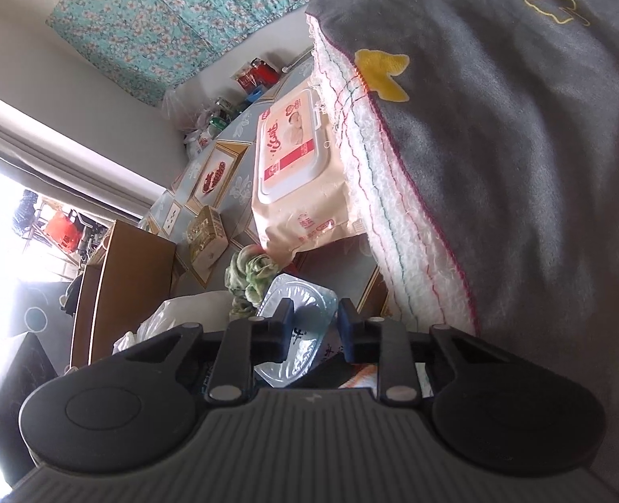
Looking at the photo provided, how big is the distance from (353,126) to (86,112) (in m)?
1.93

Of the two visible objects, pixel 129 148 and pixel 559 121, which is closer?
pixel 559 121

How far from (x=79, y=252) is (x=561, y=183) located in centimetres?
276.8

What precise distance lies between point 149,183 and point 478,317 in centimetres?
188.0

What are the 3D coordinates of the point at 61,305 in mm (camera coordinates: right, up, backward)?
(-2376, -550, -2102)

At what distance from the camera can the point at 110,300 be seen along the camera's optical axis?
350mm

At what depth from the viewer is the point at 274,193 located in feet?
0.76

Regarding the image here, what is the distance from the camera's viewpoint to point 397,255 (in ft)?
0.44

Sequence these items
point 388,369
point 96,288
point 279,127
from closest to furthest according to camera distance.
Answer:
point 388,369, point 279,127, point 96,288

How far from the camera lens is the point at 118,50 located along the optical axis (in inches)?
48.28

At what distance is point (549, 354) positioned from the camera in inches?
3.22

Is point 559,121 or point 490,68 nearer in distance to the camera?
point 559,121

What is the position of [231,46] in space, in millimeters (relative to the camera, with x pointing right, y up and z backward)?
(-463, 1182, -1399)

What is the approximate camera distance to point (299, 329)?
130 mm

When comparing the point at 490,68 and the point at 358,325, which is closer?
the point at 358,325

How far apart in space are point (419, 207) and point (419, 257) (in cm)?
2.4

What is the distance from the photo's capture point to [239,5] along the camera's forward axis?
1.17m

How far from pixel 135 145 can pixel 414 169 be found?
6.291 ft

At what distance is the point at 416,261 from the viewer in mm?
127

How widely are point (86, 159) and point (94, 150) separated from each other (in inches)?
3.65

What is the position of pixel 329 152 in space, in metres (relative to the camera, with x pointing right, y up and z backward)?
(0.014, 0.071, -0.206)

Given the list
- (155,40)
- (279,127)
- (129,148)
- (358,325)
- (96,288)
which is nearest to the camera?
(358,325)

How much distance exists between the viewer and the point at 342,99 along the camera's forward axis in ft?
0.61
